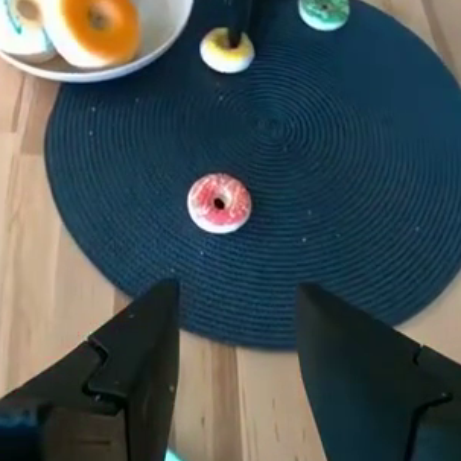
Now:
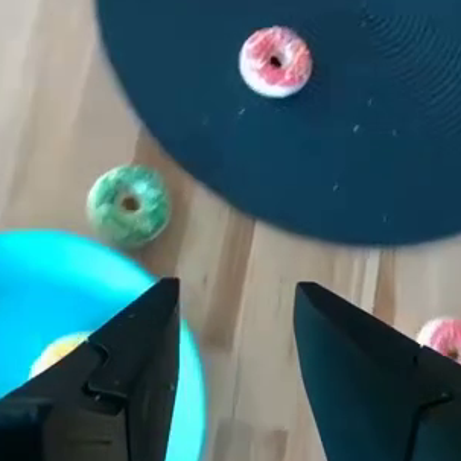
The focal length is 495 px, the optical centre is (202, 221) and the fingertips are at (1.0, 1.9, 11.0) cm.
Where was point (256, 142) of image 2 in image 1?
[220, 276]
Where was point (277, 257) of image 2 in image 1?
[264, 379]
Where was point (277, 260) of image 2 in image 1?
[265, 382]
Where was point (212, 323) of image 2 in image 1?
out of view
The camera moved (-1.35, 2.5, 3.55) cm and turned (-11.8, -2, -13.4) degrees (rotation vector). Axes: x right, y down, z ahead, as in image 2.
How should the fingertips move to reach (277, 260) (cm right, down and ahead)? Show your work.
In image 1: (265, 382)
Lens distortion: small
With the camera's turn undone = (265, 382) rotated by (11.8, 2, 13.4) degrees = (253, 288)
Parallax in y = 288 - 260 = 28 px
Pixels from centre = 288 - 221 = 67 px
Depth = (focal length · move down - pixels from centre · move ahead) / parallax = (495 · 2.5 - 67 · 3.55) / 28 = (1237.5 - 237.85) / 28 = 999.65 / 28 = 35.7 cm
Right of the camera = (x - centre x) · depth / focal length = (277 - 202) · 35.7 / 495 = 5.4 cm
Down from the camera = (y - centre y) · depth / focal length = (260 - 221) · 35.7 / 495 = 2.8 cm
From the fingertips = (right, down, depth) - fingertips = (5.4, 2.8, 35.7) - (1.0, 1.9, 11.0) = (4.4, 0.9, 24.7) cm
Would the fingertips close on that exact spot? no
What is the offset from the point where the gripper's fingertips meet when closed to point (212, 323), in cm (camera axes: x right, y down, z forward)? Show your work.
In image 1: out of view, so can't triangulate
Estimated depth ≈ 33.2 cm
Right of the camera = (x - centre x) · depth / focal length = (212 - 202) · 33.2 / 495 = 0.7 cm
Down from the camera = (y - centre y) · depth / focal length = (323 - 221) · 33.2 / 495 = 6.8 cm
From the fingertips = (right, down, depth) - fingertips = (0.7, 6.8, 33.2) - (1.0, 1.9, 11.0) = (-0.3, 4.9, 22.2) cm
Would the fingertips close on that exact spot? no
